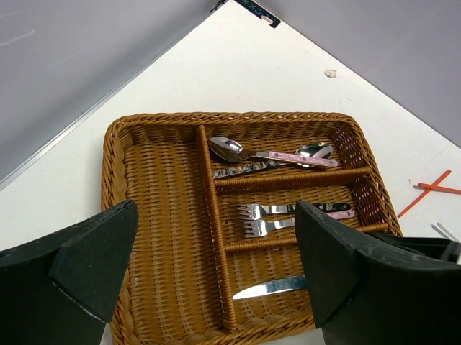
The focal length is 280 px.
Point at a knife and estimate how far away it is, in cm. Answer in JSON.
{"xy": [297, 282], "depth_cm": 39.3}
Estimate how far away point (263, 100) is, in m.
0.516
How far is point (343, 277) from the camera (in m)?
0.087
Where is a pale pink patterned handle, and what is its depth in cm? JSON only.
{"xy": [284, 157], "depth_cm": 44.1}
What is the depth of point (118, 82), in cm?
47.1
